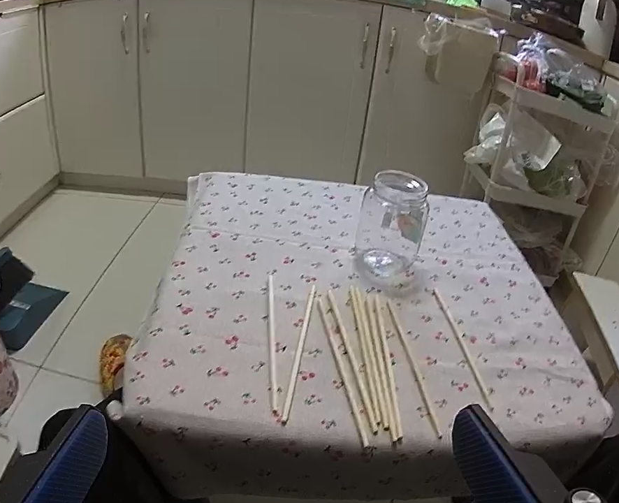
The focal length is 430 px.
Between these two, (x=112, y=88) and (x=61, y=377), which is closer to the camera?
(x=61, y=377)

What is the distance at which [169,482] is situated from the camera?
345mm

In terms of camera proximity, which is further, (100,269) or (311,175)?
(311,175)

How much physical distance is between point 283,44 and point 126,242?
2.552 ft

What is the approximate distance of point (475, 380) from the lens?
412 millimetres

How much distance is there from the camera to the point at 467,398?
0.389 meters

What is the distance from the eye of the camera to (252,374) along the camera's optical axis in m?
0.384

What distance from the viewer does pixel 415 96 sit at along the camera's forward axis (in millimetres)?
1228

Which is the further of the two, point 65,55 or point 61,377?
point 65,55

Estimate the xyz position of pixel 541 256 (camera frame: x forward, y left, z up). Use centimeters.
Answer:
(126.1, -75.5, -0.3)

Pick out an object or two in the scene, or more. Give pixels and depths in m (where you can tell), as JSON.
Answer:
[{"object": "cherry-print cloth", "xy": [209, 281], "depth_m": 0.493}, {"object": "empty clear glass jar", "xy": [391, 232]}]

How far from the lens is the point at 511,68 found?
3.257ft

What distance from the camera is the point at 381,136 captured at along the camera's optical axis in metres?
1.320

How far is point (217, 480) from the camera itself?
1.142 feet

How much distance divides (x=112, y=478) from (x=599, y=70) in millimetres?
1577

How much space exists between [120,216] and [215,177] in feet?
2.686

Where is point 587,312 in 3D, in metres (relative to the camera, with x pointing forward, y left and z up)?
(0.859, -0.662, -0.128)

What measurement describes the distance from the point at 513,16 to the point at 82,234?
1589 millimetres
